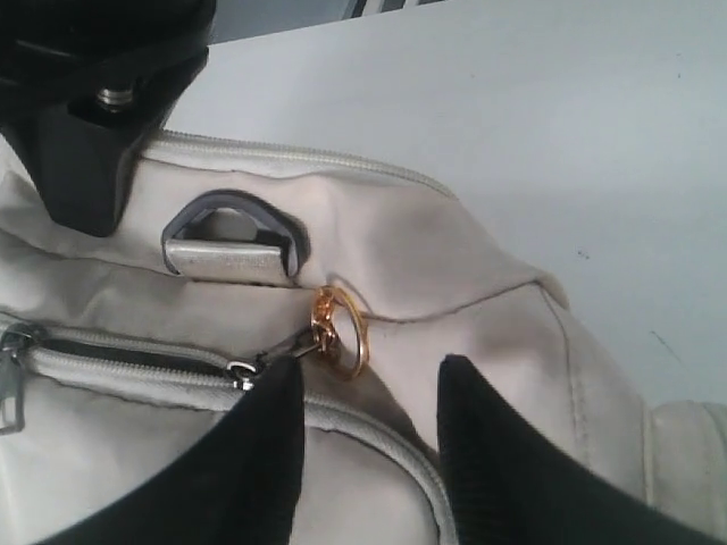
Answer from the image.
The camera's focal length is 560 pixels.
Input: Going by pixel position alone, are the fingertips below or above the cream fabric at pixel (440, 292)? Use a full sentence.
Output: The fingertips appear below the cream fabric at pixel (440, 292) in the picture.
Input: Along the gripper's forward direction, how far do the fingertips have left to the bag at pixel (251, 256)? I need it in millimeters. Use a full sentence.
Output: The forward distance from the fingertips along the gripper's axis to the bag at pixel (251, 256) is 62 mm.
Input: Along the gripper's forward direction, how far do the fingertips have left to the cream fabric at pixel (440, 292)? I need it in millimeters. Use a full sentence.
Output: The forward distance from the fingertips along the gripper's axis to the cream fabric at pixel (440, 292) is 36 mm.
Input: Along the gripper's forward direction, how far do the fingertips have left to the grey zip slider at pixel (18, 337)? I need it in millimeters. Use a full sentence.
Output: The forward distance from the fingertips along the gripper's axis to the grey zip slider at pixel (18, 337) is 48 mm.
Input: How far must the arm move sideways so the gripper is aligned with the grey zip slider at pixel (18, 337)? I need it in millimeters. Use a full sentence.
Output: The side offset from the fingertips to the grey zip slider at pixel (18, 337) works out to 104 mm left.
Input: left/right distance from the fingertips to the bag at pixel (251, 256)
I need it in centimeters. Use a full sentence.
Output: The TCP must translate sideways to align with the bag at pixel (251, 256), by 3.6 cm left.
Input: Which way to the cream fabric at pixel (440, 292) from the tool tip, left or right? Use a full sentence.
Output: To bring the tool in line with the cream fabric at pixel (440, 292), nudge it right.
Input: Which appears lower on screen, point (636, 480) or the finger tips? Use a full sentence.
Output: In the image, point (636, 480) appears lower than the finger tips.
